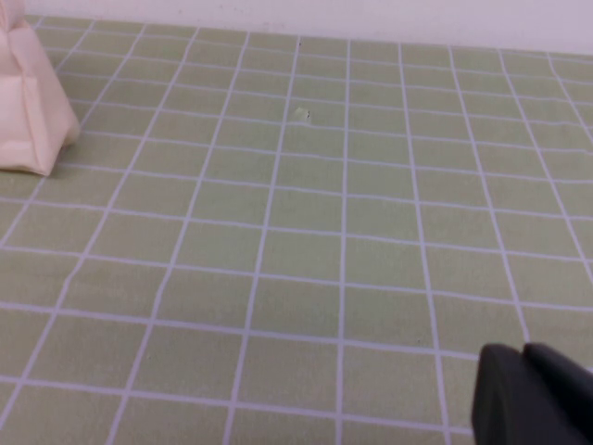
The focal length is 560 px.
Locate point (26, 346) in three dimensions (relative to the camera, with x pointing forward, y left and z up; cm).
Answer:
(33.1, 15.7, -6.5)

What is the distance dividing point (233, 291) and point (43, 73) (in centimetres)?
21.3

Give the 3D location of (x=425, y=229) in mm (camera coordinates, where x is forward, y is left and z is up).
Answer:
(432, -101, 4)

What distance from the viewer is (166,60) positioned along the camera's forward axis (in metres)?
0.601

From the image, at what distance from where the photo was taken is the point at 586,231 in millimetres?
446

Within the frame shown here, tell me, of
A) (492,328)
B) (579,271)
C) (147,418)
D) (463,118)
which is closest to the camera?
(147,418)

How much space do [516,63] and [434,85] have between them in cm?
12.7

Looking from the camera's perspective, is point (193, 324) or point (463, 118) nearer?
point (193, 324)

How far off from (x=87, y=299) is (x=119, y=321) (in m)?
0.028

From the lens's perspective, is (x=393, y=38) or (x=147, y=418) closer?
(x=147, y=418)

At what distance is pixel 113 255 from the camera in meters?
0.389

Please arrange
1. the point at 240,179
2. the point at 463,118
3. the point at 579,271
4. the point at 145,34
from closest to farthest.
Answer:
1. the point at 579,271
2. the point at 240,179
3. the point at 463,118
4. the point at 145,34

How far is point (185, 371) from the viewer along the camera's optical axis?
32.6 cm

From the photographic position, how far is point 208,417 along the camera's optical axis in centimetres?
30.7

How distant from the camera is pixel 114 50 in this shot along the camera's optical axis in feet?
1.996

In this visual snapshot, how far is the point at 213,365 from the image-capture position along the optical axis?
1.084 feet

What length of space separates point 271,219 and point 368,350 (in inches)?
5.23

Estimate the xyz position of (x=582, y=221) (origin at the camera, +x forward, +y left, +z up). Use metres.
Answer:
(0.454, -0.230, 0.011)

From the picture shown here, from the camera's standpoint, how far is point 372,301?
375 mm

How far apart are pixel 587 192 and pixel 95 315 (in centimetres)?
40.5

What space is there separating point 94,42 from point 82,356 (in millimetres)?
415

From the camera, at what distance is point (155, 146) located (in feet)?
1.594

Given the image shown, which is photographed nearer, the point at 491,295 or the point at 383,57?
the point at 491,295
